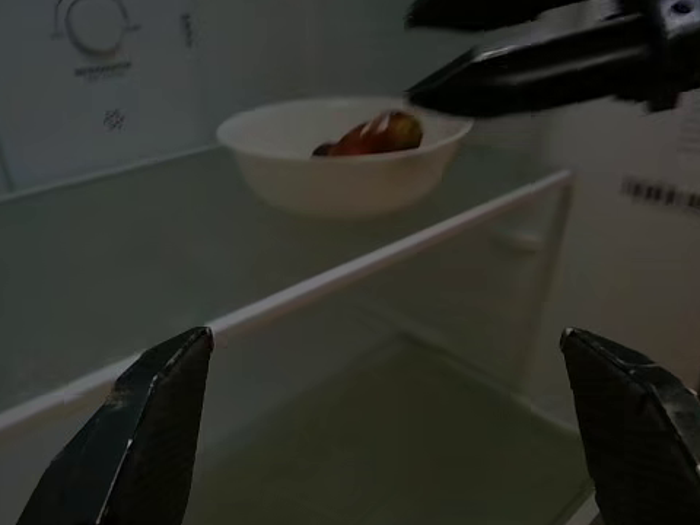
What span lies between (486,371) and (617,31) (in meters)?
0.431

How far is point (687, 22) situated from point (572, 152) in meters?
0.262

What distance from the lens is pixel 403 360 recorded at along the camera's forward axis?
603 mm

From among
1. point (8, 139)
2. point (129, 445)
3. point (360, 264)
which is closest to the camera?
point (129, 445)

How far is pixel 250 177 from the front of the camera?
347 mm

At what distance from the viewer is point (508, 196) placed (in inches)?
15.38

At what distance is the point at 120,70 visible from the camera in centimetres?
48.6

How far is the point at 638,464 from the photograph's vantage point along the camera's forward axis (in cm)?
8.1

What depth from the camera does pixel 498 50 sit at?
201 millimetres

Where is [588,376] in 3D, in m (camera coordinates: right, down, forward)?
(0.040, 0.019, 0.097)

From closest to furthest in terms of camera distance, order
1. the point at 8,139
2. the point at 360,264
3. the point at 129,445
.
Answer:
the point at 129,445 < the point at 360,264 < the point at 8,139

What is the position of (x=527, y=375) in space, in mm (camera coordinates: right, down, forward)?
(163, 104, 536)

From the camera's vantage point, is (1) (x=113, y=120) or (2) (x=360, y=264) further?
(1) (x=113, y=120)

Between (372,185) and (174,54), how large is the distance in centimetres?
28.6

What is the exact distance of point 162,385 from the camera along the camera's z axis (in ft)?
0.271

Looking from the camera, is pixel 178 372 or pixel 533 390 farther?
pixel 533 390

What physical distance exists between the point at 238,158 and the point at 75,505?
0.295 metres

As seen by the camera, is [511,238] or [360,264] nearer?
[360,264]

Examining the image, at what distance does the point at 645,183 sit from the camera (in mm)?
402

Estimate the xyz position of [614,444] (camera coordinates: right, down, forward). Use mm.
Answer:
(40, 28, 88)

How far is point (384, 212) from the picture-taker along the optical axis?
343 millimetres

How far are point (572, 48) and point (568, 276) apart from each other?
0.997ft
